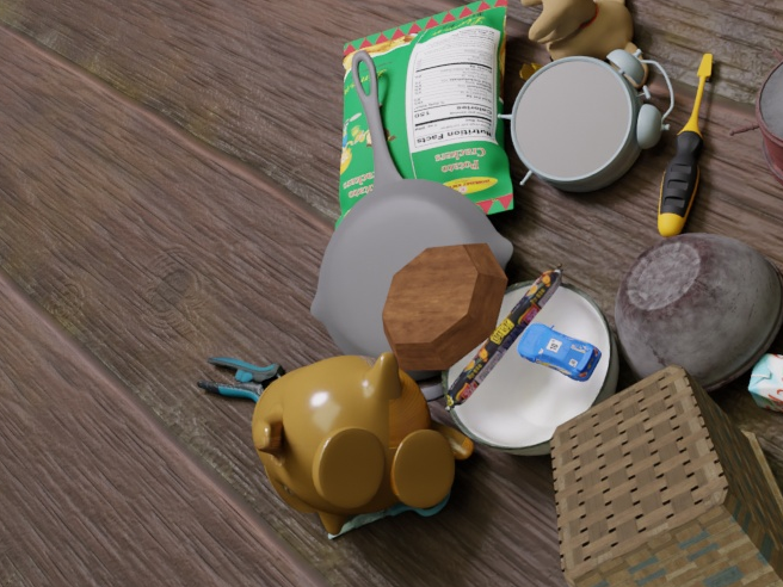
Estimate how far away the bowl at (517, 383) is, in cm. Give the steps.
Edges: (597, 307), (476, 444)
True span across the view ≈ 15.5 cm
Span in pixels = sqrt((597 - 476)^2 + (444 - 307)^2) = 183 px
Focal length ≈ 1100 px
Depth = focal length * true span / span in pixels = 1100 * 15.5 / 183 = 93.2 cm
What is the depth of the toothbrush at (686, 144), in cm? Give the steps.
Edges: (702, 55), (672, 235)
True span across the view ≈ 16.5 cm
Span in pixels = sqrt((702 - 672)^2 + (235 - 55)^2) = 182 px
Depth = focal length * true span / span in pixels = 1100 * 16.5 / 182 = 99.7 cm
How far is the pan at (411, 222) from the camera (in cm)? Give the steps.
Edges: (354, 55), (509, 263)
True span across the view ≈ 24.8 cm
Span in pixels = sqrt((509 - 354)^2 + (263 - 55)^2) = 259 px
Depth = focal length * true span / span in pixels = 1100 * 24.8 / 259 = 105.3 cm
